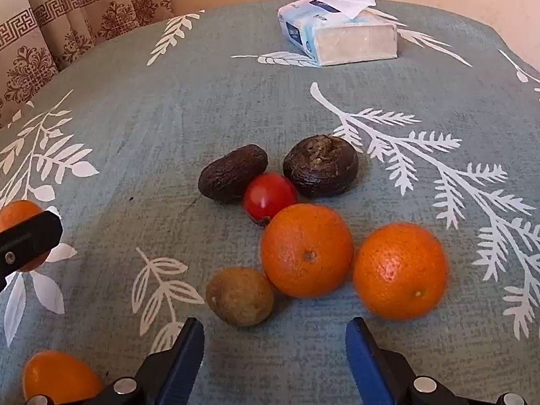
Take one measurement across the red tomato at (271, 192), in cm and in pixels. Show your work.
Physical size ≈ 2.6 cm
Opposite edges: (246, 212), (288, 180)
Apparent size = √((288 − 246)² + (212 − 180)²) = 53 px
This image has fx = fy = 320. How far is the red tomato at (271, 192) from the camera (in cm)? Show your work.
Depth = focal length × physical size ÷ apparent size = 320 × 2.6 ÷ 53 = 15.7 cm
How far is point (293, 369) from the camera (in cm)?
12.0
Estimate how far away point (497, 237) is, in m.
0.139
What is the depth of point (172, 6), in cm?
84.0
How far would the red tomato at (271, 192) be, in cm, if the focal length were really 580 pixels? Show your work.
Depth = focal length × physical size ÷ apparent size = 580 × 2.6 ÷ 53 = 28.5 cm
